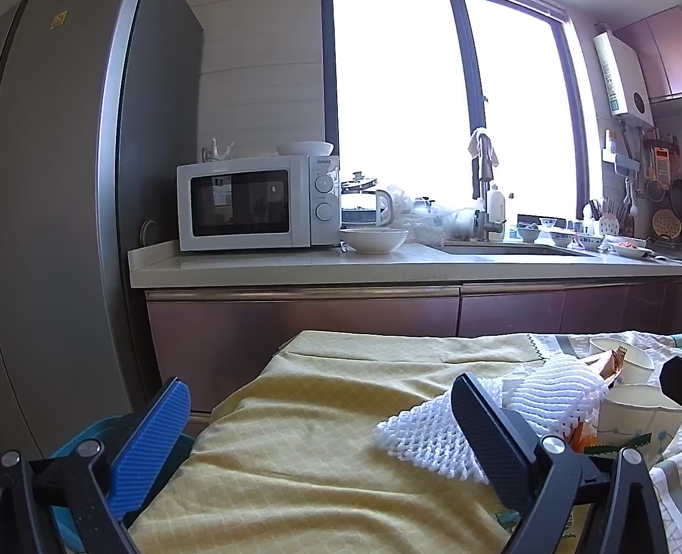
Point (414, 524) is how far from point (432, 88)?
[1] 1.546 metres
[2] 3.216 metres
1

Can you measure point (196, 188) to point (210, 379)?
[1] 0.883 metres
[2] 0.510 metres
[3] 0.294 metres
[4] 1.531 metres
2

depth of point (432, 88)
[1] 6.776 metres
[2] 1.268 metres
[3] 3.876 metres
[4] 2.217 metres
2

